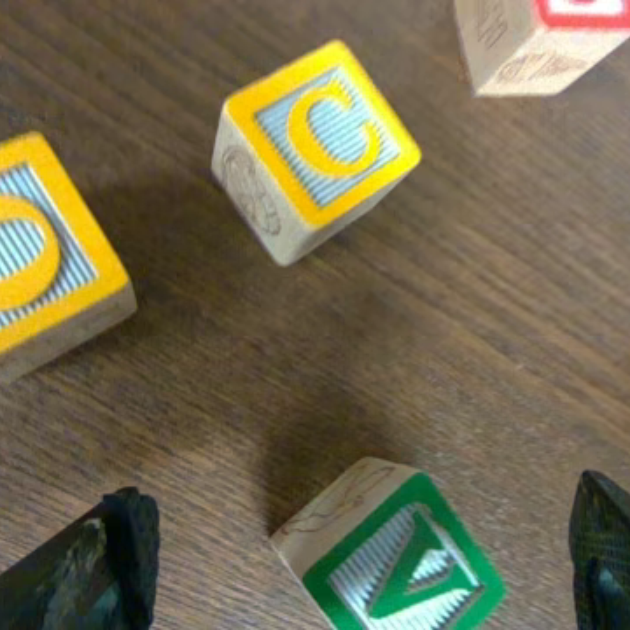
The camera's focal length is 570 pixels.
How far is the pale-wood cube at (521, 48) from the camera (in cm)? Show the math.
Physical span ≈ 3.9 cm
Edge pixels: (462, 48), (615, 48)
Apparent span = 615 − 462 = 153 px
Distance from the camera = focal length × physical span ÷ apparent span = 570 × 3.9 ÷ 153 = 14.5 cm
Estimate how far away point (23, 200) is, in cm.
9.3
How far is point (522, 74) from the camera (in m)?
0.153
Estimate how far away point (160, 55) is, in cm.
13.5
